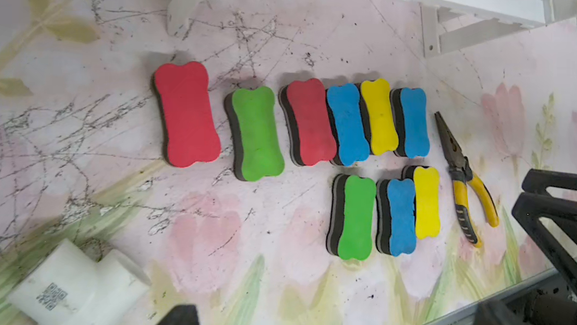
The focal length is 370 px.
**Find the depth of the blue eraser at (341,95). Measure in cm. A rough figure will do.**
Measured from the camera, the blue eraser at (341,95) is 35 cm away.

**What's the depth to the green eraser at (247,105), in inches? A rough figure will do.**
Relative to the camera, the green eraser at (247,105) sits at a depth of 12 in.

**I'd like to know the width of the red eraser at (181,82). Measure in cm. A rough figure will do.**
The red eraser at (181,82) is roughly 3 cm across.

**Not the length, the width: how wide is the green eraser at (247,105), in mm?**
From the image, the width of the green eraser at (247,105) is estimated at 35 mm.

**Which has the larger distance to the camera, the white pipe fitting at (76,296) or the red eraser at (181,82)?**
Of the white pipe fitting at (76,296) and the red eraser at (181,82), the one with the larger depth is the red eraser.

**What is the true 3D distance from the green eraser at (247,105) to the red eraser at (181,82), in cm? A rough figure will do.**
The real-world distance between the green eraser at (247,105) and the red eraser at (181,82) is approximately 5 cm.

